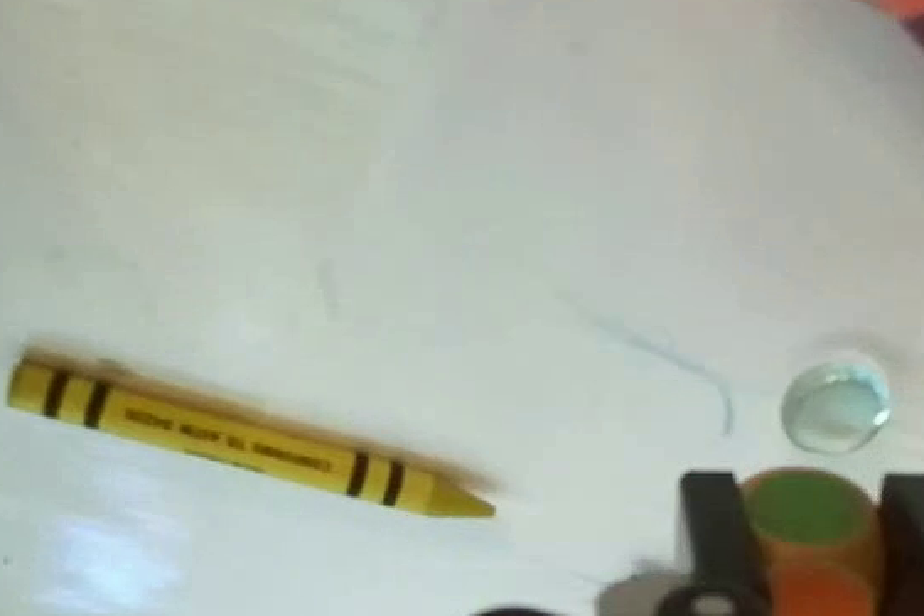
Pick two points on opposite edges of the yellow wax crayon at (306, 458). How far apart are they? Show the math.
True span ≈ 8.5 cm
Endpoints: (13, 380), (495, 509)
Apparent span = sqrt((495 - 13)^2 + (509 - 380)^2) = 499 px
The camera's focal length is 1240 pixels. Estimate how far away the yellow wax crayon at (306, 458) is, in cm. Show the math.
Distance from the camera = focal length * true span / apparent span = 1240 * 8.5 / 499 = 21.1 cm
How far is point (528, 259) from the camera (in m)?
0.19
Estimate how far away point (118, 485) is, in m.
0.23
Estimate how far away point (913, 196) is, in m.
0.18
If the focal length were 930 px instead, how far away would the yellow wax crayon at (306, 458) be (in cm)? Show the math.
Distance from the camera = focal length * true span / apparent span = 930 * 8.5 / 499 = 15.8 cm
